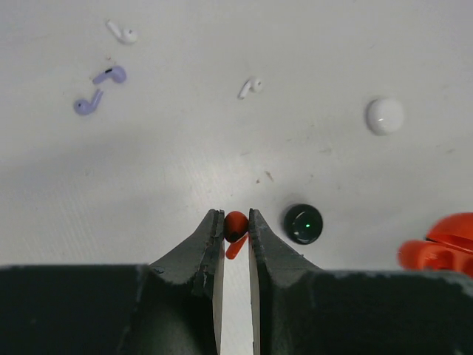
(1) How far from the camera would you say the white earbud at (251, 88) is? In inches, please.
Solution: 13.4 inches
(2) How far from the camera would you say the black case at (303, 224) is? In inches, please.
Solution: 13.4 inches
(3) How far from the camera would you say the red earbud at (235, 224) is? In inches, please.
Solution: 5.2 inches
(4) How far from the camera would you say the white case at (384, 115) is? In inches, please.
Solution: 14.8 inches
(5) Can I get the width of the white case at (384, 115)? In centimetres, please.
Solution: 5.1 centimetres
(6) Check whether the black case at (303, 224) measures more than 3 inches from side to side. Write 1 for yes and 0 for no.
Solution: 0
